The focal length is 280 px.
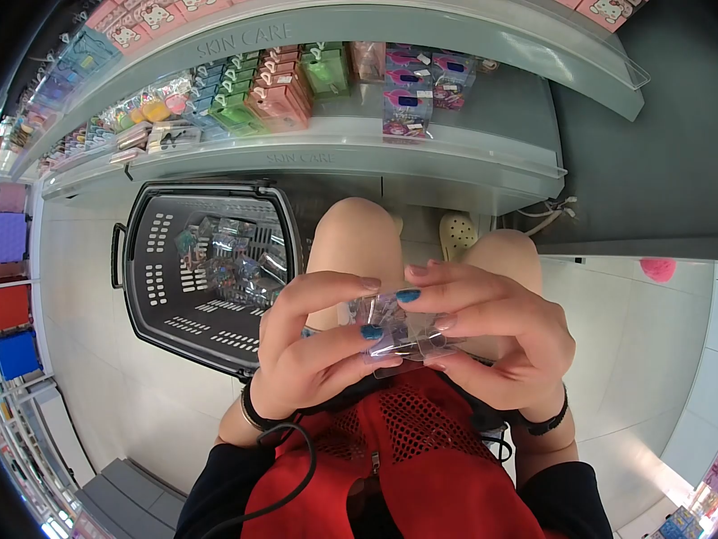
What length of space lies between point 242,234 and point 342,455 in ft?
2.504

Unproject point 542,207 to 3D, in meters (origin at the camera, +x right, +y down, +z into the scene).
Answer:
(0.437, -0.153, 0.544)

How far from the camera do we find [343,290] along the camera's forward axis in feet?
0.475

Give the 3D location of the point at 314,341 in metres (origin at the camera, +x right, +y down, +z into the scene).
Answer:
(-0.021, 0.034, 0.127)

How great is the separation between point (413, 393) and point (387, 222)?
0.217 meters

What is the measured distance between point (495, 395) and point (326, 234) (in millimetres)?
271

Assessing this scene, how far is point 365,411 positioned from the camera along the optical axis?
0.287 metres

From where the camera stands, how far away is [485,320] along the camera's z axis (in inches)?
4.52

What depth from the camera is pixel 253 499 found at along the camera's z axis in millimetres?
172

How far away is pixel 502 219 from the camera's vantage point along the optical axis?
30.98 inches

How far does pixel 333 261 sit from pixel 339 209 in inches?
2.77

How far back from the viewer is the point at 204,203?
2.281 ft

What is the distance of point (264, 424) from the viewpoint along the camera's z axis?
9.25 inches

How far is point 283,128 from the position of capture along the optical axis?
17.24 inches

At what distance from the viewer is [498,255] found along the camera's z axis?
1.025 feet

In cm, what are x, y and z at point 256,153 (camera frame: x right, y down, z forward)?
(-19.7, -21.9, 46.4)
